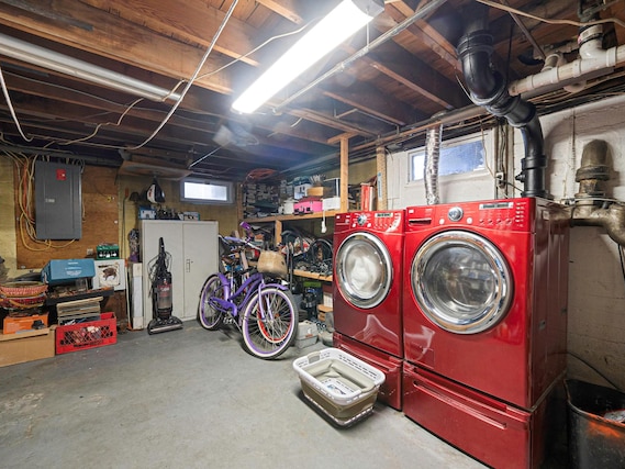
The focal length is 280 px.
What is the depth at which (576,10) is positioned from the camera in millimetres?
1415

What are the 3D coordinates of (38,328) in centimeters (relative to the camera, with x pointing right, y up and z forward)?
(-303, -105, 327)

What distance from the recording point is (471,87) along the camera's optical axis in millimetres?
1725

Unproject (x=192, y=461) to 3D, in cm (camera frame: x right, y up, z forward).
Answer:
(-72, -138, 174)

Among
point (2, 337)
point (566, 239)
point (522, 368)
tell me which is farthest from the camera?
point (2, 337)

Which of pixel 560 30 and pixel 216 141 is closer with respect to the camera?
pixel 560 30

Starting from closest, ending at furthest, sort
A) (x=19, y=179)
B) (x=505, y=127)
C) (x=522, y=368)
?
(x=522, y=368), (x=505, y=127), (x=19, y=179)

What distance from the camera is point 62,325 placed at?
3433 mm

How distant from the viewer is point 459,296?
6.33ft

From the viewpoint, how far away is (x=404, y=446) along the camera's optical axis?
71.1 inches

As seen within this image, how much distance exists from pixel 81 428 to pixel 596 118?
14.4 ft

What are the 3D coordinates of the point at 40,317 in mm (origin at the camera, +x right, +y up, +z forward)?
(-3057, -940, 3310)

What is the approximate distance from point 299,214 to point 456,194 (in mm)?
1992

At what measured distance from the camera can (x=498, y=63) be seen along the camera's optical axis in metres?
1.99

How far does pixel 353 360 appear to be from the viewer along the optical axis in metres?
2.39

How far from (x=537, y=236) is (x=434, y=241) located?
56 cm

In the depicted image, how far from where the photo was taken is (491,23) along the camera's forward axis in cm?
173

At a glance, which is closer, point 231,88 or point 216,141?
point 231,88

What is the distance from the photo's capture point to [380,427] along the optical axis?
1.98m

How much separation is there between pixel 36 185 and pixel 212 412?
12.5 ft

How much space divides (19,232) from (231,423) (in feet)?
12.9

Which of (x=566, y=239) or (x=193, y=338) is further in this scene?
(x=193, y=338)

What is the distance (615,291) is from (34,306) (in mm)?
5517
